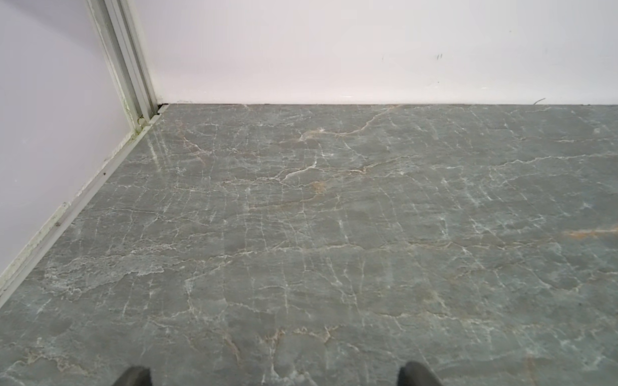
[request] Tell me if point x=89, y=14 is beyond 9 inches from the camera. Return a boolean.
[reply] True
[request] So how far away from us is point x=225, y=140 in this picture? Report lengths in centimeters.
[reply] Approximately 37.9 centimeters.
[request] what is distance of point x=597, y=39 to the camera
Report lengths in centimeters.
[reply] Approximately 40.6 centimeters.
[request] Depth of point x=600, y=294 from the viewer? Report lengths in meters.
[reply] Approximately 0.236 meters.
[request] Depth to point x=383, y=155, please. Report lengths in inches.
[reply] Approximately 13.8 inches.
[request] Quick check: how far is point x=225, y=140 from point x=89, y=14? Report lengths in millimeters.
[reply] Approximately 215 millimeters.
